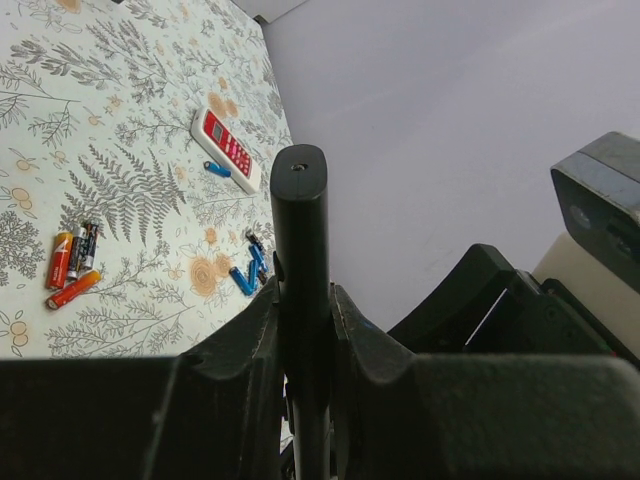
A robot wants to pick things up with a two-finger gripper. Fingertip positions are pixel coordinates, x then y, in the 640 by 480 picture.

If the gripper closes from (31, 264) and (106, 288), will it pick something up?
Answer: Yes

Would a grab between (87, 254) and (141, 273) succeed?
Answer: No

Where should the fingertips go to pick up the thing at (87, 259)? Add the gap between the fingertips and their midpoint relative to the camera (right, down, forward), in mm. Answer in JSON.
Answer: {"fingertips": [[43, 314], [95, 220]], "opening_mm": 90, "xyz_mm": [-185, 15, 299]}

